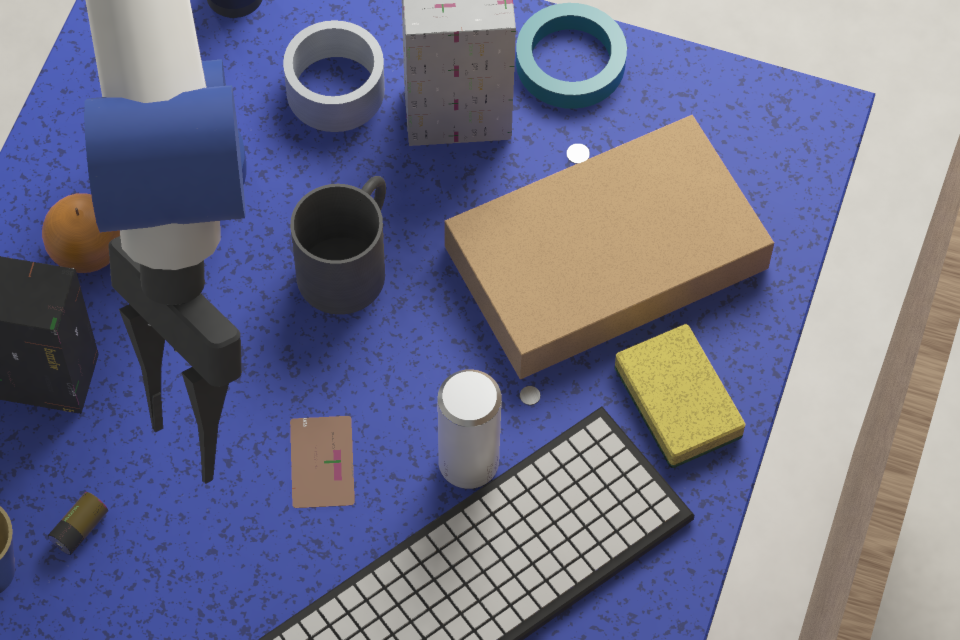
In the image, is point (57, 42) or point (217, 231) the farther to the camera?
point (57, 42)

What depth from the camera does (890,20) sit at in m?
3.341

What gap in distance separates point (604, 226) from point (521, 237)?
76 mm

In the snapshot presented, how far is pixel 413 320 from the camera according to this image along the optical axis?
226.2 cm

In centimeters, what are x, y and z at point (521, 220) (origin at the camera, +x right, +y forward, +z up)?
(3.7, 225.5, 8.9)

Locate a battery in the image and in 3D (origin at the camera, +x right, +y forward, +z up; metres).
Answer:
[78, 523], at (-0.342, 2.139, -0.174)

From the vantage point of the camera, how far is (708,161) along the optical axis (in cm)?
228.6

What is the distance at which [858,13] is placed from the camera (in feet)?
10.975

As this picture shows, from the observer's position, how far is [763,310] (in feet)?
7.448

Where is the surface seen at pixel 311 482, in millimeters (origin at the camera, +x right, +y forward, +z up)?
(-147, 2185, -142)

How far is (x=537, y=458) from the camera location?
2184 millimetres

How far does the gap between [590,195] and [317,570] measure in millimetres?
423

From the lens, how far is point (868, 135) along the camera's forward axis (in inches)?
128.18

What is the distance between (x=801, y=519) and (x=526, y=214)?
884 millimetres

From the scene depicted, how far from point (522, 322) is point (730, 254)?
0.199m

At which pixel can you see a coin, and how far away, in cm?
[577, 153], 234.4 cm

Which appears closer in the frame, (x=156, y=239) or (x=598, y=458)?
(x=156, y=239)

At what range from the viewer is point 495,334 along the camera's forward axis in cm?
225.2

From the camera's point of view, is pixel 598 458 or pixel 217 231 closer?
pixel 217 231
